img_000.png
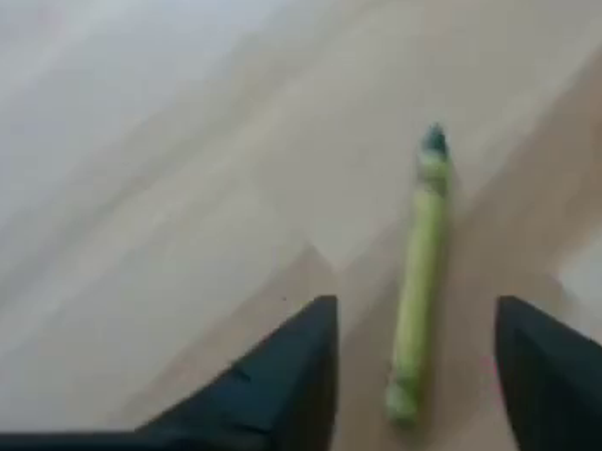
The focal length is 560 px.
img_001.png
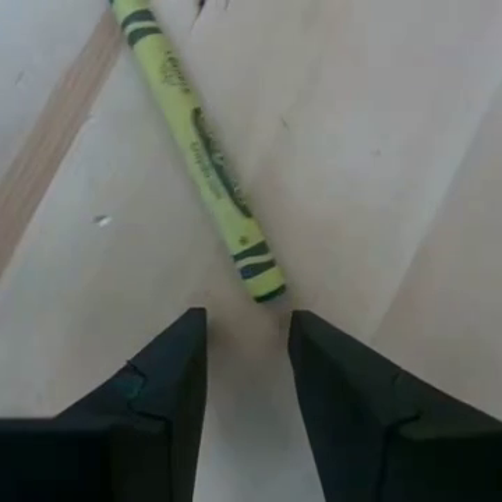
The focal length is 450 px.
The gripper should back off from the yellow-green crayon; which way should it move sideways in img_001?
Right.
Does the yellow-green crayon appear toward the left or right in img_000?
Right.
